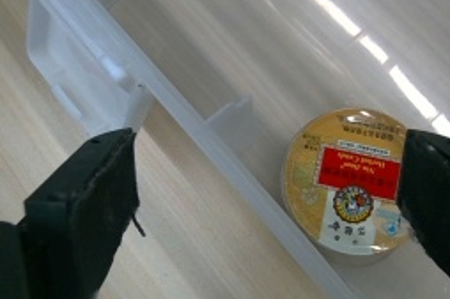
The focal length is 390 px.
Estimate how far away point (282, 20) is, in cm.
22.6
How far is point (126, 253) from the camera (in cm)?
21.0
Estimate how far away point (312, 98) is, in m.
0.217
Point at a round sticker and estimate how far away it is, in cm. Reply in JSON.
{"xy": [342, 167], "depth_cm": 18.1}
